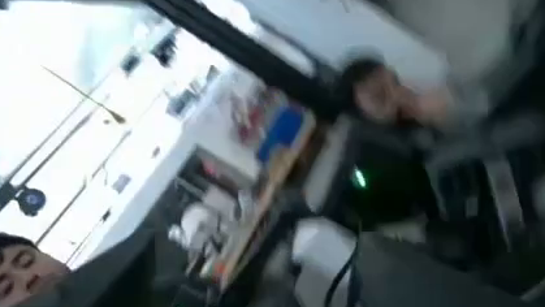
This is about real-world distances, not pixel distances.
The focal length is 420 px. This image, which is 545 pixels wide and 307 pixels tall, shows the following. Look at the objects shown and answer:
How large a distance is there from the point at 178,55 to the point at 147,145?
38.12 inches

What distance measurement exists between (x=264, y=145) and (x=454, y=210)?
3.686 meters

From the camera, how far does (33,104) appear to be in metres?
3.120

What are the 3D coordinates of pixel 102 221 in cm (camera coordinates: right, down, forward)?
(-140.7, 56.3, 331.9)

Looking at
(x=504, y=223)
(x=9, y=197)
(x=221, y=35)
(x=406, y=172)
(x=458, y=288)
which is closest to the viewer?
(x=458, y=288)

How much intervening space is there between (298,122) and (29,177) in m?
2.369

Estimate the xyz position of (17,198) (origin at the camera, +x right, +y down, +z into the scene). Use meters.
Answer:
(-1.950, 0.340, 2.993)

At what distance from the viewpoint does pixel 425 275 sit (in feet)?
0.267

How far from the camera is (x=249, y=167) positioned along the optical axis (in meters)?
3.975

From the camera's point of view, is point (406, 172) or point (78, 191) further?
point (78, 191)

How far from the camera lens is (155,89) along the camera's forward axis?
389.0cm

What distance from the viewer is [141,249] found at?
0.089 meters

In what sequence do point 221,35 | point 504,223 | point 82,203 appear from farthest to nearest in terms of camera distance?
1. point 82,203
2. point 221,35
3. point 504,223

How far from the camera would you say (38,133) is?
315.1 cm

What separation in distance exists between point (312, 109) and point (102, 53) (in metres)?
3.255

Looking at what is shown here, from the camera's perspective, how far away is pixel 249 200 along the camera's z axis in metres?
3.536

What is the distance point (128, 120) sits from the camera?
3692mm

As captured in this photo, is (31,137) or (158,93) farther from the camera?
(158,93)

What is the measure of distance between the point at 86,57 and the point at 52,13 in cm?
41.3

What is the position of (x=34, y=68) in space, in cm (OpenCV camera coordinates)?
(-185.9, -67.2, 312.0)

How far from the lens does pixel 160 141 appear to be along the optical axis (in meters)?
3.746

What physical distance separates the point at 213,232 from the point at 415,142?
3.117 meters

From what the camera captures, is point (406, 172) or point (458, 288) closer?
point (458, 288)
